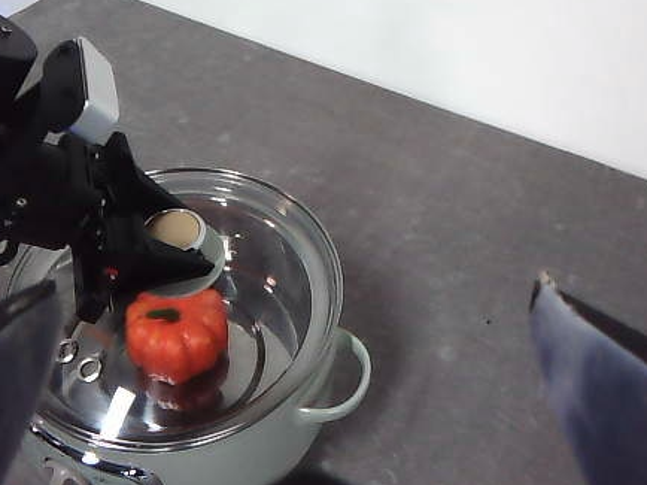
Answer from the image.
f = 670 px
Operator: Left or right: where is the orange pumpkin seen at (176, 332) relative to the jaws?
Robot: Left.
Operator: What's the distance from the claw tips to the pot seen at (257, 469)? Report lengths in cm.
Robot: ~37.4 cm.
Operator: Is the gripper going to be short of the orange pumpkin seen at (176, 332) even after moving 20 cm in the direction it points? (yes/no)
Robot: Yes.
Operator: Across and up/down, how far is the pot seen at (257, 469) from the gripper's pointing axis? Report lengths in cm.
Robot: Left: 2.7 cm and down: 28.6 cm.
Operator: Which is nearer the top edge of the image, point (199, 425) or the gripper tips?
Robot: The gripper tips.
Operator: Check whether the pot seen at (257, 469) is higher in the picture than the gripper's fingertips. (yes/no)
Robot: No.
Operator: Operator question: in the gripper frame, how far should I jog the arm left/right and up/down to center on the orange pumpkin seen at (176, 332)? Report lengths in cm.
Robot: Left: 8.9 cm and down: 22.2 cm.
